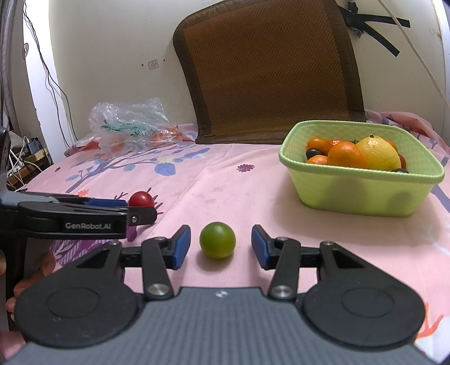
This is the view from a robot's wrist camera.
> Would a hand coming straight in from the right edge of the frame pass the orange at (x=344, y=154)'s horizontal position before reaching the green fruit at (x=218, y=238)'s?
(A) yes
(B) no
A
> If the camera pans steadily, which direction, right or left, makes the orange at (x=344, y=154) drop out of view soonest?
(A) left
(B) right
A
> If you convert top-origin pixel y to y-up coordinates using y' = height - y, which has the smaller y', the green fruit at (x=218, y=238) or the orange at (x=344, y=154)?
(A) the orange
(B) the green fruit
B
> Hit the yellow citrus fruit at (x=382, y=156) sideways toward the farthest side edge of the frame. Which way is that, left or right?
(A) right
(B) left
B
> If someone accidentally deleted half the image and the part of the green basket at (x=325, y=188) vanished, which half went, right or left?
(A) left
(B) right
B
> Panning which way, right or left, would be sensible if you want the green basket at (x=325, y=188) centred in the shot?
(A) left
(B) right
B
